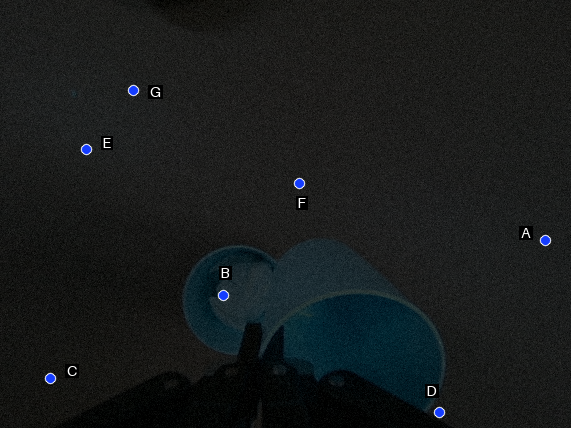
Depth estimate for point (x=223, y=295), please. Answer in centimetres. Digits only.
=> 29.3
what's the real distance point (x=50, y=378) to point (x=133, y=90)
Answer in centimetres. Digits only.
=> 27.9
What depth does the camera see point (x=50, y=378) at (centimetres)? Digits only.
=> 31.4
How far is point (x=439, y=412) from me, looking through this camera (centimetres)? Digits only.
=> 32.6
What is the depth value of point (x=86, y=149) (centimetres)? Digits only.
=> 32.4
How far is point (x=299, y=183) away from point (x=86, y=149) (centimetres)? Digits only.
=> 20.4
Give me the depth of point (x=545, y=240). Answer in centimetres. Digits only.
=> 34.0
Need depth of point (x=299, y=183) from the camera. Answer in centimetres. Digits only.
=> 32.9
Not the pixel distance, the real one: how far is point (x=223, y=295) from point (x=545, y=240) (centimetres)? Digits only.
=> 31.7
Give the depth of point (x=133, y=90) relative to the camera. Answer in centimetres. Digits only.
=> 32.7
